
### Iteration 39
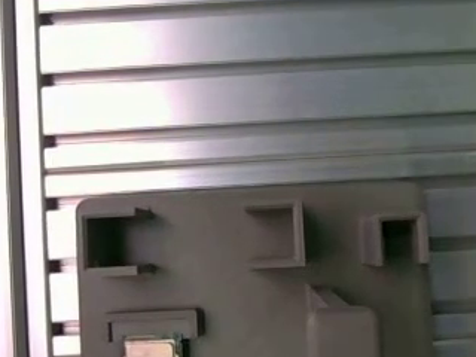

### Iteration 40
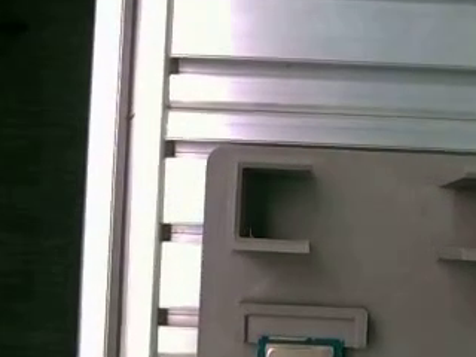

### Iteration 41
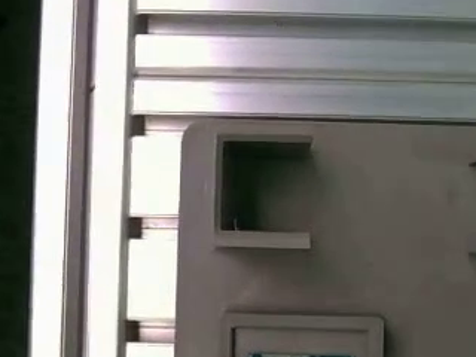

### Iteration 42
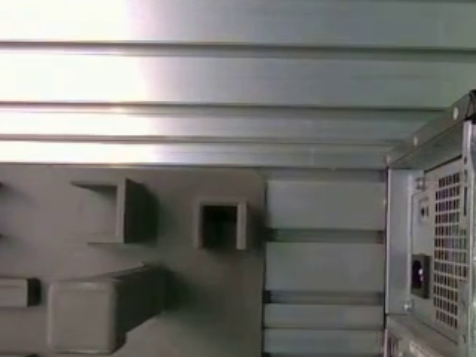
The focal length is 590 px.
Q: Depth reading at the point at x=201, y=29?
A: 15.6 inches.
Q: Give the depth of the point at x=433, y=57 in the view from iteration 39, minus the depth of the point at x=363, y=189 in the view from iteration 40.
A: 4.2 inches.
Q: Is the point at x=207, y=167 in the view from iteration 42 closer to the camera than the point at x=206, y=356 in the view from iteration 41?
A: Nope.
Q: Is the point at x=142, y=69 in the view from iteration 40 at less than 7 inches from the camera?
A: Nope.
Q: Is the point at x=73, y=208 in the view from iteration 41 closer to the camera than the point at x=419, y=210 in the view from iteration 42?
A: Yep.
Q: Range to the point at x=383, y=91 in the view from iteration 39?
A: 14.9 inches.
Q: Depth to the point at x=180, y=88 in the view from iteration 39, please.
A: 15.3 inches.
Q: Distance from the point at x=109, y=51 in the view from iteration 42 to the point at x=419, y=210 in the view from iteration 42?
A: 8.8 inches.
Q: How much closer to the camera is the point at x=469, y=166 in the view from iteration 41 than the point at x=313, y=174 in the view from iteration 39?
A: 6.3 inches.
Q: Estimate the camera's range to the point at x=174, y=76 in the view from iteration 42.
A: 15.5 inches.
